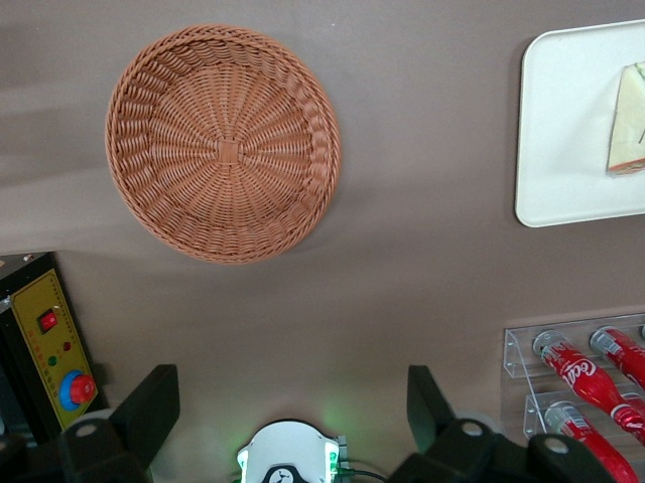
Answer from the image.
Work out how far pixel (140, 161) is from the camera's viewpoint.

51.8 cm

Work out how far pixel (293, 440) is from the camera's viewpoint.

66.6 cm

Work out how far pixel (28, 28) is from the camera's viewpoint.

47.9 cm

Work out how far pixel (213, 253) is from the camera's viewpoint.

53.9 cm

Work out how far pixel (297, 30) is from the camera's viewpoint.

49.1 cm

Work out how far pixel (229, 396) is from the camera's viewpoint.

68.4 cm

